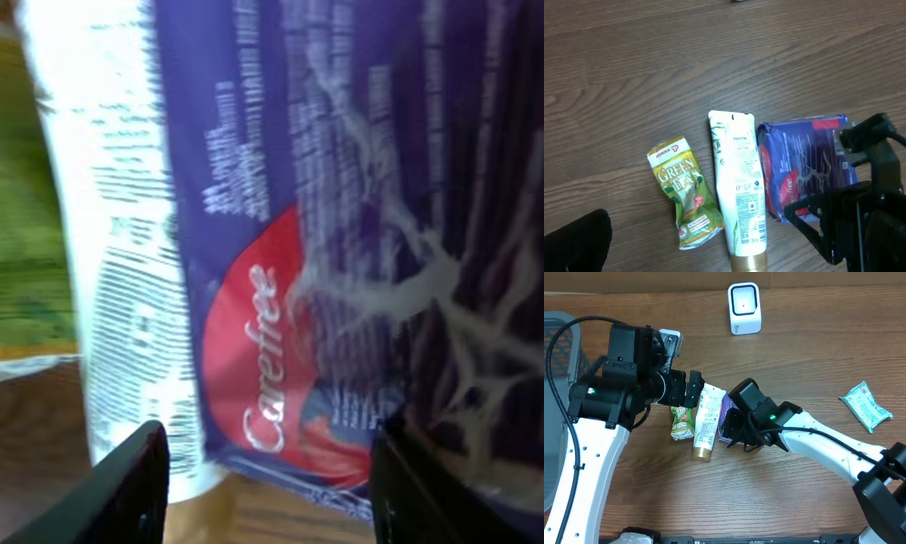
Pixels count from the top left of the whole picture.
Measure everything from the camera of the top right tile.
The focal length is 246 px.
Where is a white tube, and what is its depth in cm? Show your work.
Position in the image: (738, 181)
Opposite edges: (716, 193), (763, 188)
Size in the image = √((763 - 716)² + (193 - 188)²) = 47 px
True size ≈ 6.0 cm
Distance = focal length · true size / size in the image = 246 · 6.0 / 47 = 31.4 cm
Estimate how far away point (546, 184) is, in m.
0.319
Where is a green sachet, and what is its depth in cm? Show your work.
Position in the image: (685, 192)
Opposite edges: (668, 141), (704, 241)
Size in the image = √((704 - 668)² + (241 - 141)²) = 106 px
True size ≈ 12.6 cm
Distance = focal length · true size / size in the image = 246 · 12.6 / 106 = 29.2 cm
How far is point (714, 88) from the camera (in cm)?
36.6
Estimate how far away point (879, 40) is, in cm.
41.5
